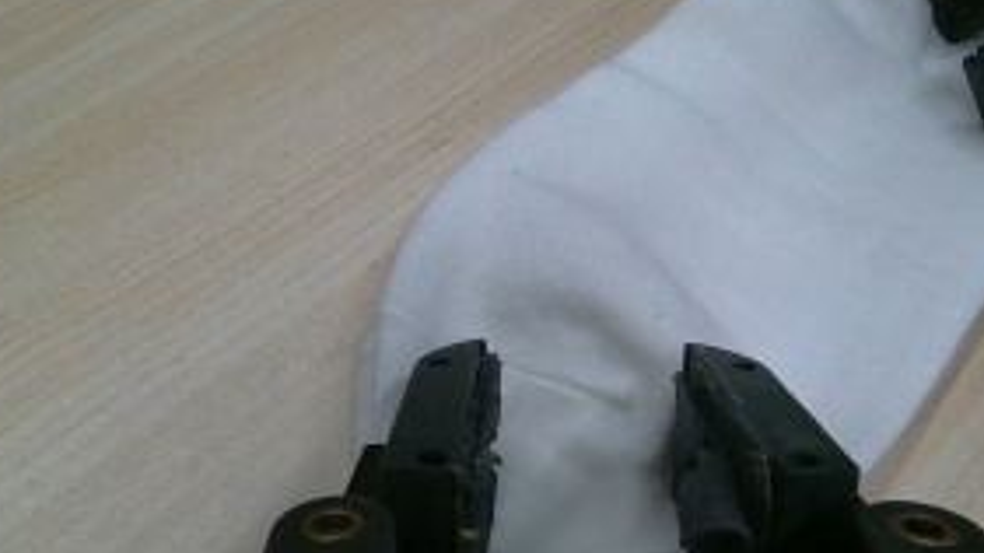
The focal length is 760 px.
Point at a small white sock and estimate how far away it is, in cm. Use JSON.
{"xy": [761, 201], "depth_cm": 14.3}
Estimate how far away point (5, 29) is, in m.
0.141
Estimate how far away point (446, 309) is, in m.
0.112
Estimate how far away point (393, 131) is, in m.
0.143
